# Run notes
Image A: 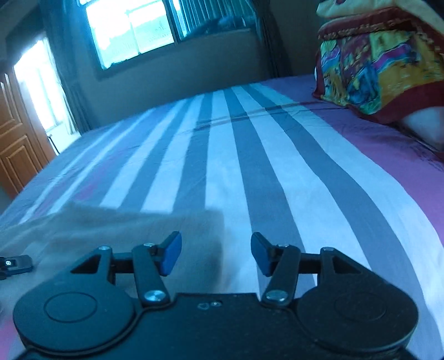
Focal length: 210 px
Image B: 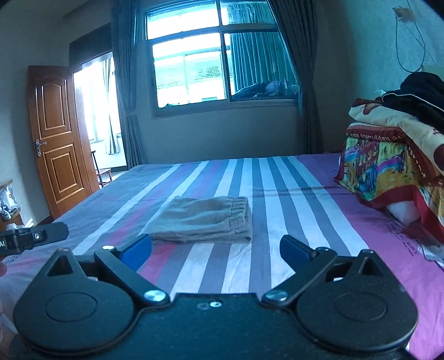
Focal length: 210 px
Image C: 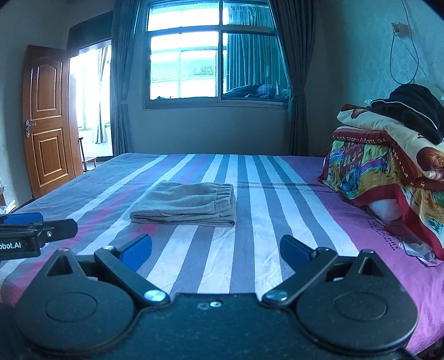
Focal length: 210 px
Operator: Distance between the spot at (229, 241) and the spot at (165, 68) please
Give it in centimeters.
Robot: Best guess: 224.4cm.
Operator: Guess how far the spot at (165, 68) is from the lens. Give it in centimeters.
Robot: About 198.0cm.
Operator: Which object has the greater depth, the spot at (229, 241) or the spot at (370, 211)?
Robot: The more distant is the spot at (370, 211).
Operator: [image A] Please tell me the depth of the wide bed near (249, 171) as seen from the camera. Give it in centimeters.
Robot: Depth: 27.7cm.
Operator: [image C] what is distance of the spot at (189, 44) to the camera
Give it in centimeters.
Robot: Maybe 191.8cm.
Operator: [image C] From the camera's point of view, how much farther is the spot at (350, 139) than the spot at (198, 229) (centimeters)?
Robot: Estimated 31.7cm.
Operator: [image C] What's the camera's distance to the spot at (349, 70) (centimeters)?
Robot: About 139.6cm.
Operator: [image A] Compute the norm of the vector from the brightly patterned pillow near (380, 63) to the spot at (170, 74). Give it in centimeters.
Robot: It comes to 164.8cm.
